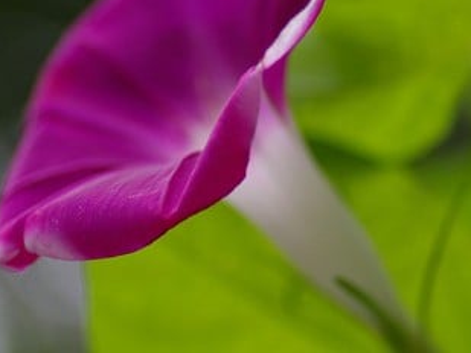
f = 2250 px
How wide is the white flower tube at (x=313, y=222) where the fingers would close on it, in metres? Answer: 0.009 m
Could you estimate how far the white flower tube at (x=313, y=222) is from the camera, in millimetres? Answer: 278 mm
